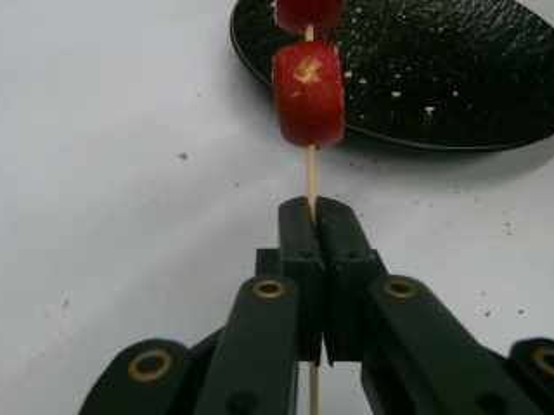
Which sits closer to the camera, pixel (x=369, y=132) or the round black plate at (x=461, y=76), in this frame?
Pixel (x=369, y=132) is closer.

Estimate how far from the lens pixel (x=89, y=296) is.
The camera is 13.8 cm from pixel (x=89, y=296).

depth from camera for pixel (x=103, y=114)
Approximately 19.8 cm.

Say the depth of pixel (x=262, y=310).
About 6.5 cm.

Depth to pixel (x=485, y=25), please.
25.7 cm.

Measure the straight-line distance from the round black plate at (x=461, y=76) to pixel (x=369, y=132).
About 10.1 cm.

